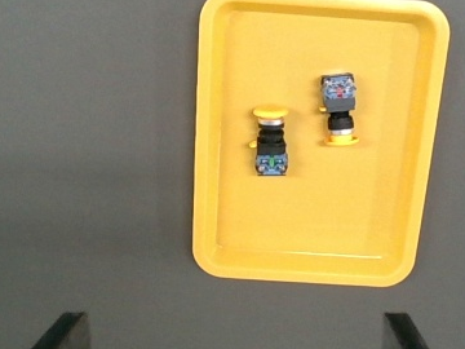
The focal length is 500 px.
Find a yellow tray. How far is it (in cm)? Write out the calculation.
Position in the image: (337, 220)
Endpoints: (196, 129), (432, 146)
Size in the image = √((432 − 196)² + (146 − 129)²) = 237 px
Real size ≈ 26.3 cm
Depth = focal length × real size / size in the image = 500 × 26.3 / 237 = 55.5 cm
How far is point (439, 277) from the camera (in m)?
0.629
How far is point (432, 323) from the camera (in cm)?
64.6
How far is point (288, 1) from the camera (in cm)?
52.2
